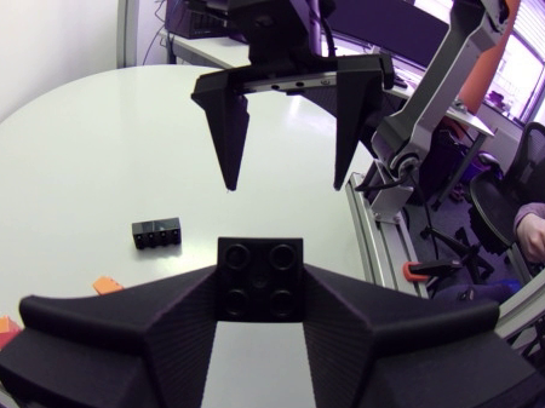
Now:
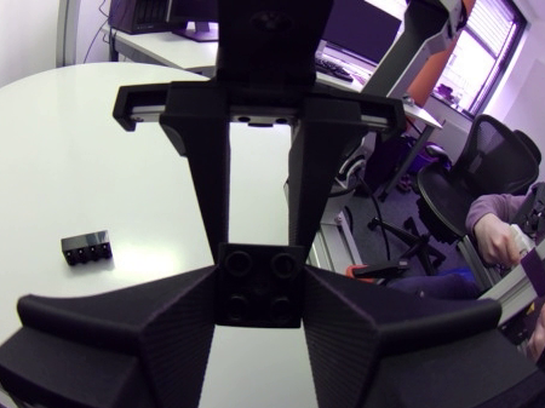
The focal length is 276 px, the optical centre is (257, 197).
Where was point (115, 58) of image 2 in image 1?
[173, 61]
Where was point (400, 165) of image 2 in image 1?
[453, 173]
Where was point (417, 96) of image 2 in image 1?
[469, 103]
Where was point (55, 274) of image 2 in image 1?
[123, 257]
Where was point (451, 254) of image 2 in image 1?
[499, 267]
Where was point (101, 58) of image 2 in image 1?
[159, 61]
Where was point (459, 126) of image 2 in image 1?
[511, 135]
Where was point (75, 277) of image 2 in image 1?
[143, 261]
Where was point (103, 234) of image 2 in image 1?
[175, 220]
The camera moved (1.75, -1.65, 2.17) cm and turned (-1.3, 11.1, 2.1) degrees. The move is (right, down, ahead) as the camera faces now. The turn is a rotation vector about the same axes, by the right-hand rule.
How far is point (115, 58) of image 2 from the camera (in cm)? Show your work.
Match in image 1: (173, 61)
Lens distortion: too large to triangulate
Estimated depth ≈ 117.5 cm
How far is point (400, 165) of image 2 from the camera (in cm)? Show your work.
Match in image 1: (453, 173)
Lens distortion: too large to triangulate
Estimated depth ≈ 177.9 cm
